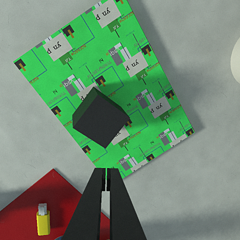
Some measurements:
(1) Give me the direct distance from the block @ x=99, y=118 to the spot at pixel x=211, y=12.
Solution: Straight-line distance, the block @ x=99, y=118 to the spot at pixel x=211, y=12: 20 centimeters.
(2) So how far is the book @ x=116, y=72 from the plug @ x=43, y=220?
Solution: In the real scene, the book @ x=116, y=72 and the plug @ x=43, y=220 are separated by 24 centimeters, point to point.
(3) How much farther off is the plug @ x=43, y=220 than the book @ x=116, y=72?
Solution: Relative to the camera, the plug @ x=43, y=220 is deeper than the book @ x=116, y=72 by 4 centimeters.
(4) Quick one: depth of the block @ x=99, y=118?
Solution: From the lens, the block @ x=99, y=118 is about 25 centimeters away.
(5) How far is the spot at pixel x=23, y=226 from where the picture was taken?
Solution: The distance from the camera to the spot at pixel x=23, y=226 comes out to 34 centimeters.
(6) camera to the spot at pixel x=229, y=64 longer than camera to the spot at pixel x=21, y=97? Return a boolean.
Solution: true
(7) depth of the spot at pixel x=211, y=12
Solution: The z-distance from the camera to the spot at pixel x=211, y=12 is 29 centimeters.
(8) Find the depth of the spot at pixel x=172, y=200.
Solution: The spot at pixel x=172, y=200 appears at a camera distance of 39 centimeters.
